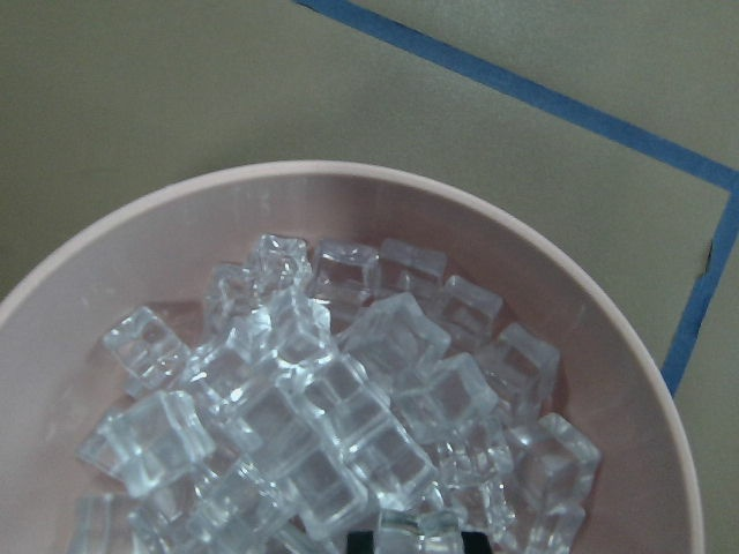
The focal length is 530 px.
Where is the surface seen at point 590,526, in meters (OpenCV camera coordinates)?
(0.072, 0.082, 0.174)

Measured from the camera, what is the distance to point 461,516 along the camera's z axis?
0.18 m

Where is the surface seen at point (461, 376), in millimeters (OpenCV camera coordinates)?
(30, 33, 176)

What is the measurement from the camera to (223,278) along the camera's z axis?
184mm

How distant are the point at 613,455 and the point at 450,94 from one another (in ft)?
0.52

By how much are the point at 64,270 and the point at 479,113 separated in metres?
0.18

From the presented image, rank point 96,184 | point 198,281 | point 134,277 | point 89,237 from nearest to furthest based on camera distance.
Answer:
point 89,237, point 134,277, point 198,281, point 96,184

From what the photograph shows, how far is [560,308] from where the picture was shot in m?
0.16

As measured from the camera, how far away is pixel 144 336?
0.582ft

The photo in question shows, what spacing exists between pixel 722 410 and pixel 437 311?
15.4 centimetres

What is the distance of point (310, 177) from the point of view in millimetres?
140

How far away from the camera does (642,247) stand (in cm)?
23.8

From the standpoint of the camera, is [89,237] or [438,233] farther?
[438,233]

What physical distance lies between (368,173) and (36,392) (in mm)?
120

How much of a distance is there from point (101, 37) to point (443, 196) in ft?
0.61

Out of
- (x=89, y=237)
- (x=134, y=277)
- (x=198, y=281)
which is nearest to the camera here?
(x=89, y=237)

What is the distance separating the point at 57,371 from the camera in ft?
0.54

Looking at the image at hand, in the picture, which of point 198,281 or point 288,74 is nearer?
point 198,281

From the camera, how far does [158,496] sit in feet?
0.56

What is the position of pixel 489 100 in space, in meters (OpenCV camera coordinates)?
(0.052, -0.077, 0.237)

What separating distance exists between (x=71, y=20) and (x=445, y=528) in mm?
250

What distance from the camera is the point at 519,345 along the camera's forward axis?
0.584ft
